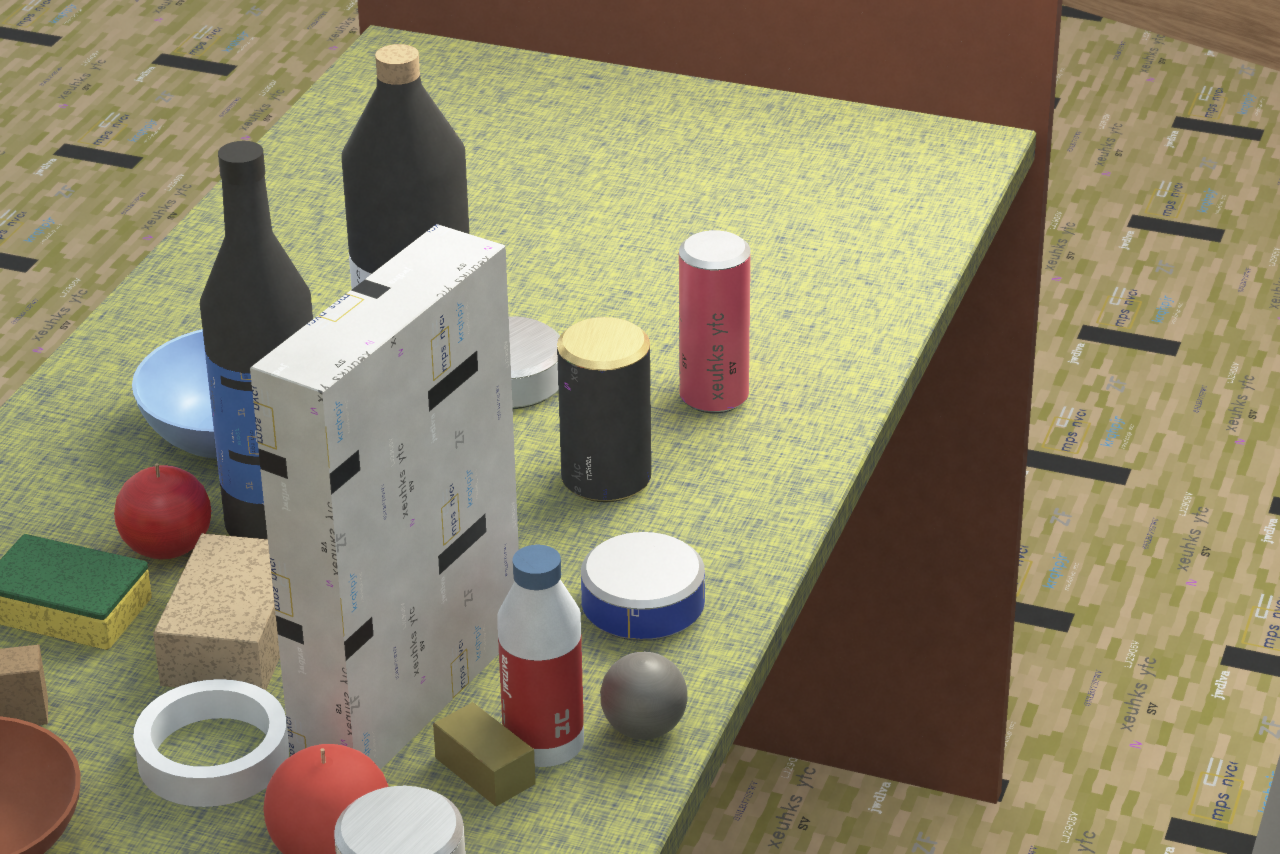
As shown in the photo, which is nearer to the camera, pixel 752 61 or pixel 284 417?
pixel 284 417

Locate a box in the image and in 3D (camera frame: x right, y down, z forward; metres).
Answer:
[390,494], at (-0.153, 0.041, 1.793)

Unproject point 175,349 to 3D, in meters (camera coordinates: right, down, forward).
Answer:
(-0.351, -0.059, 2.216)

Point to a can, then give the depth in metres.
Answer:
(643, 586), 1.983 metres

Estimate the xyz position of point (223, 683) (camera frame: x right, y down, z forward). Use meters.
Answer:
(-0.273, 0.168, 1.920)

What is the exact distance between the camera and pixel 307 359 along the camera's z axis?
1.720 metres

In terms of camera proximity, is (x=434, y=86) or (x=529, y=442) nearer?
(x=529, y=442)

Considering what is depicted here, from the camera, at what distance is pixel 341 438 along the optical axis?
172.5 cm

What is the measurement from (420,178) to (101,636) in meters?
0.384

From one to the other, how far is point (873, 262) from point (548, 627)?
0.673 meters

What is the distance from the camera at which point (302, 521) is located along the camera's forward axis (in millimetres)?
1759

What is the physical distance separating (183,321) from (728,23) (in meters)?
0.599

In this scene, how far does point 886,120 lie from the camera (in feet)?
8.514

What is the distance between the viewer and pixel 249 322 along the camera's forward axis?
1974 millimetres

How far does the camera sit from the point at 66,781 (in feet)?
6.032

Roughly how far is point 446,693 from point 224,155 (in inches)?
15.14

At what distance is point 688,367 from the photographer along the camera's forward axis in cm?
219.8

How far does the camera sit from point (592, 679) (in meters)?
1.957
